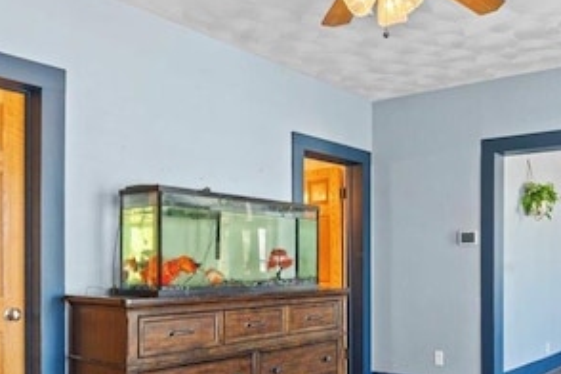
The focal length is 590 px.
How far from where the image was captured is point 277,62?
4.29m

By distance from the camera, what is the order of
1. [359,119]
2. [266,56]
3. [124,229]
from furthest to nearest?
1. [359,119]
2. [266,56]
3. [124,229]

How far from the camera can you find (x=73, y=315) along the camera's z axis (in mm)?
2990

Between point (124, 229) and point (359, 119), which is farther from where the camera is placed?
point (359, 119)

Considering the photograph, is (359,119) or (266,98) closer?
(266,98)

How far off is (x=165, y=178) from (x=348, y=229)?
78.8 inches

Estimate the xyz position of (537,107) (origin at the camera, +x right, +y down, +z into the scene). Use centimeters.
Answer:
(188, -58, 422)

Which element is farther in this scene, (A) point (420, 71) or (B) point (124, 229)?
(A) point (420, 71)

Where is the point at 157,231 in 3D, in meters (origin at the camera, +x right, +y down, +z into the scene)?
(-0.58, 0.23, 2.96)

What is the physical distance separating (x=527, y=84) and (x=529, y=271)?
178 cm

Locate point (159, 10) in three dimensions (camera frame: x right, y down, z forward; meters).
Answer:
(-0.64, -0.94, 3.53)

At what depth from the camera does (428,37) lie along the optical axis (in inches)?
144

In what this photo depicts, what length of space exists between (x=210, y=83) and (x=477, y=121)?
6.73ft

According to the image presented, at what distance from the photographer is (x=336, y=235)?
5.11 meters

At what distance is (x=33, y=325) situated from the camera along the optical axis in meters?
2.96

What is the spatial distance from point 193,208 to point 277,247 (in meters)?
0.70

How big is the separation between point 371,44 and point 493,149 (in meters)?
1.32

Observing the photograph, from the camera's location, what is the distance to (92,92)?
10.7ft

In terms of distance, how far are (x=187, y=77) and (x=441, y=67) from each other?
1.76 meters

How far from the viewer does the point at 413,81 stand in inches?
180

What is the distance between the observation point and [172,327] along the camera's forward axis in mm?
2767

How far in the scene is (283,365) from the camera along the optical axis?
3.31 metres

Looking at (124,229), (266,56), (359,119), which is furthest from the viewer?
(359,119)
